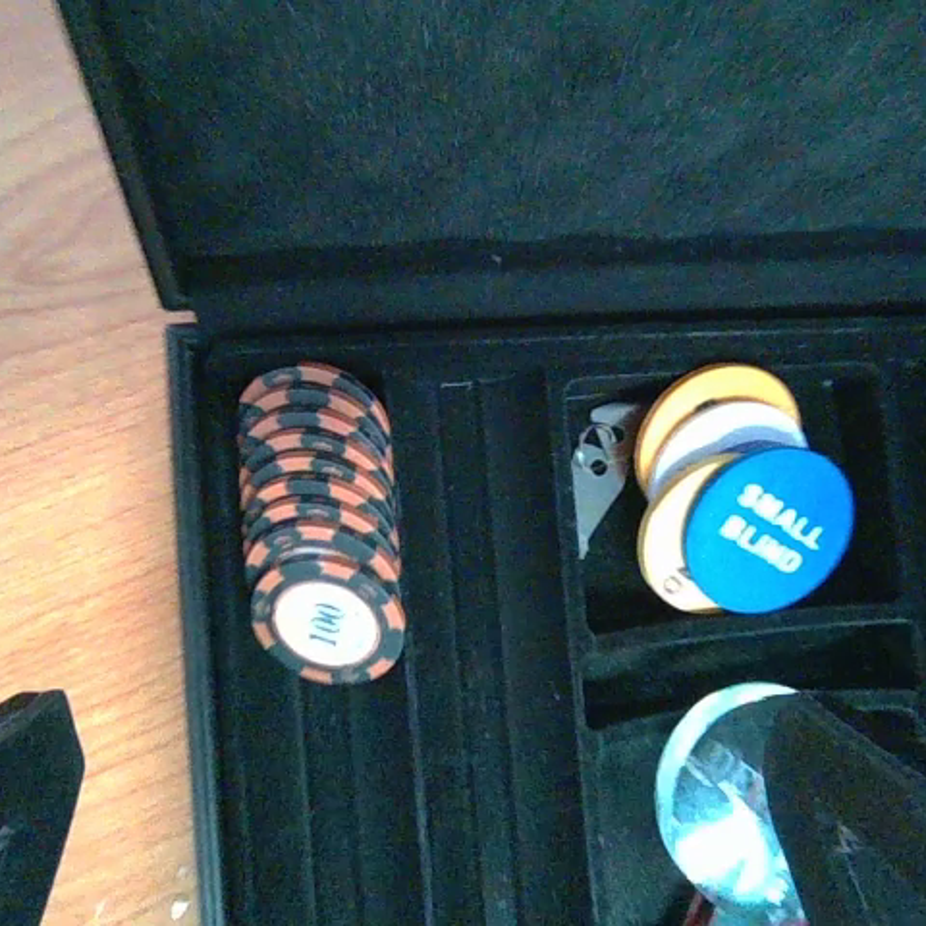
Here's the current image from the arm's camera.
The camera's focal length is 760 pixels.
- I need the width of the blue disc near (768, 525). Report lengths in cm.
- Roughly 4.9cm
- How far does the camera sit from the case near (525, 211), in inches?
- Roughly 6.8in
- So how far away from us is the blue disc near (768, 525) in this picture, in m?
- Roughly 0.203m
